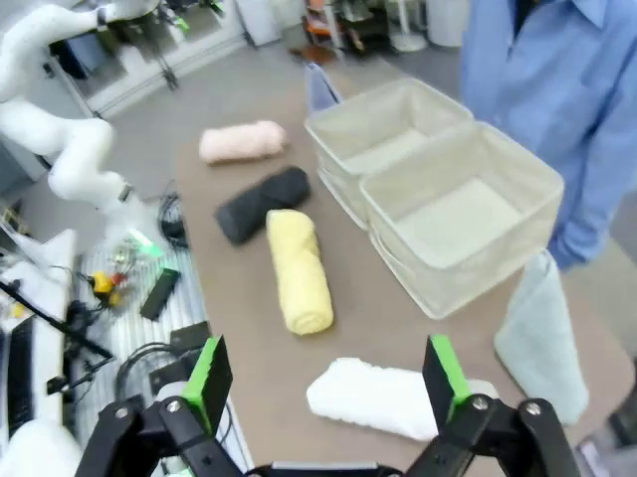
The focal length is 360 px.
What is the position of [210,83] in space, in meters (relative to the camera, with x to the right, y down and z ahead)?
(-1.117, -1.679, 3.333)

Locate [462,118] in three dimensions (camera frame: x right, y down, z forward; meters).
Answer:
(0.285, -0.256, 0.649)

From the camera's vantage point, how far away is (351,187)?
0.62 meters

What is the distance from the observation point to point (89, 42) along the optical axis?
2769mm

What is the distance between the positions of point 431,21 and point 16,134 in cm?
327.1

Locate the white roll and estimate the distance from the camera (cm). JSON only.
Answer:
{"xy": [388, 397], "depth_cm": 42.4}

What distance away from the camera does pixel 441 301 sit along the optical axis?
0.51 metres

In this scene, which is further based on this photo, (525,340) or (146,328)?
(146,328)

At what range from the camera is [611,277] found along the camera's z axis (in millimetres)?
1331

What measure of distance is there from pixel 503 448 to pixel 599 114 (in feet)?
2.16

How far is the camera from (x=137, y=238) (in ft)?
3.13

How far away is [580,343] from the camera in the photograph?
454 mm

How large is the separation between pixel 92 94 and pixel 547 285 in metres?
4.51

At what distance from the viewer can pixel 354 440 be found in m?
0.47

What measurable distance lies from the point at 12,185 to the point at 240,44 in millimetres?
3582

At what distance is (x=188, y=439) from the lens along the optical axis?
0.263ft

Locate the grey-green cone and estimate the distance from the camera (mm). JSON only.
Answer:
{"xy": [542, 337], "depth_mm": 371}

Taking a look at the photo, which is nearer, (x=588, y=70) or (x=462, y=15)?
(x=588, y=70)

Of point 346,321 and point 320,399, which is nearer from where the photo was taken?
point 320,399
